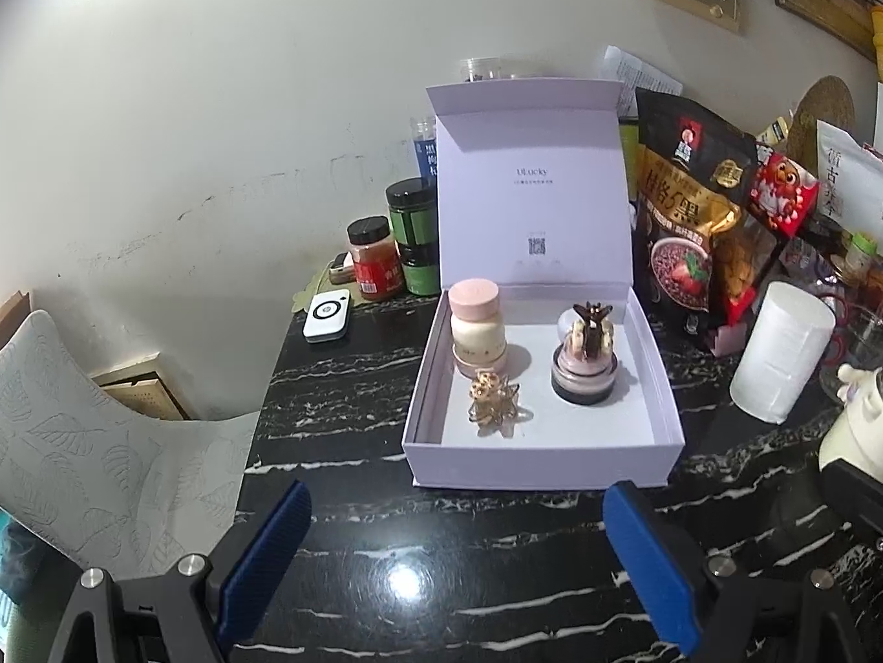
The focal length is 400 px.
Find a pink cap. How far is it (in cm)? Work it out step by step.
Position in the image: (473, 297)
Edges: (449, 301), (498, 299)
Span in pixels = sqrt((498 - 449)^2 + (301 - 299)^2) = 49 px
True span ≈ 4.7 cm
Depth = focal length * true span / span in pixels = 400 * 4.7 / 49 = 38.4 cm
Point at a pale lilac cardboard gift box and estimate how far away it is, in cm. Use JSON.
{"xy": [534, 209], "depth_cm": 42.2}
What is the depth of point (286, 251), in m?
0.630
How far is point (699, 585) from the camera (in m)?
0.062
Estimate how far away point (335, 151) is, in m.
0.532
